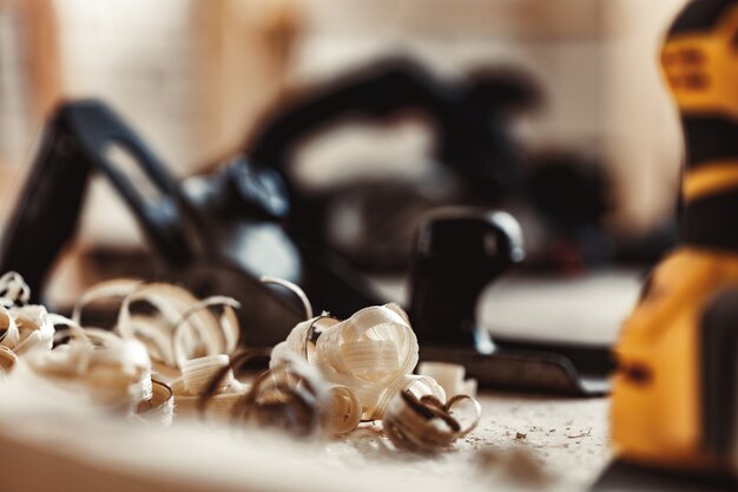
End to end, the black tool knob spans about 2 inches.
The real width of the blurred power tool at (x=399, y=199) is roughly 7 inches.
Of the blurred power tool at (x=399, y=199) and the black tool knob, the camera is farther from the blurred power tool.
